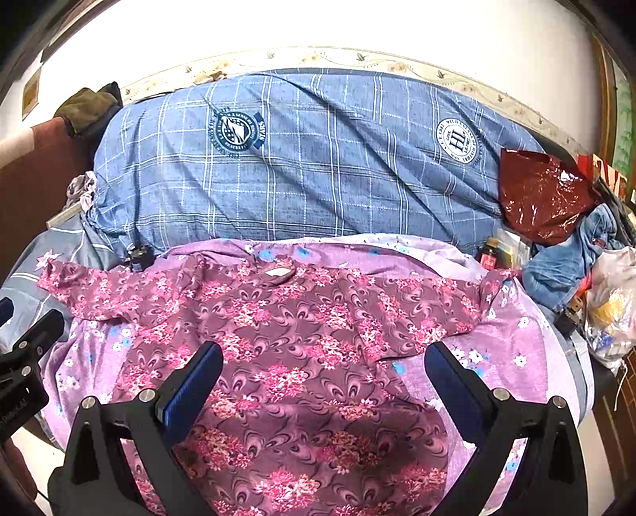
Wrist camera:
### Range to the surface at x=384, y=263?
About 48.3 cm

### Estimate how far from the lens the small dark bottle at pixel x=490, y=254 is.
About 53.4 cm

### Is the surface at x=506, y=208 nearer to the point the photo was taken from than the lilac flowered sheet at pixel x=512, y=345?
No

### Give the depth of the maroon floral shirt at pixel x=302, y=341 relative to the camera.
About 33.9 cm

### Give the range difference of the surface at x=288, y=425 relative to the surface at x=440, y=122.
About -24.9 cm

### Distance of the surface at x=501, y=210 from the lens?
About 53.6 cm

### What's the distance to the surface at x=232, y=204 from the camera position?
About 51.9 cm

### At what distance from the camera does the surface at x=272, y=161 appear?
About 49.8 cm

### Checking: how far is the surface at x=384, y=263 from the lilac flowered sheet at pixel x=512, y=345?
About 30.1 cm

